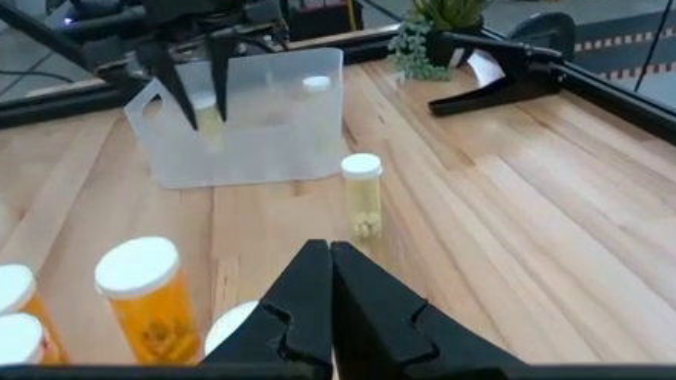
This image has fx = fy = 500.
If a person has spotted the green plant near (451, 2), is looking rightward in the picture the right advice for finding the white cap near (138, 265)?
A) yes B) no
B)
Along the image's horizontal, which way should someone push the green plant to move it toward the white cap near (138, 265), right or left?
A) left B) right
A)
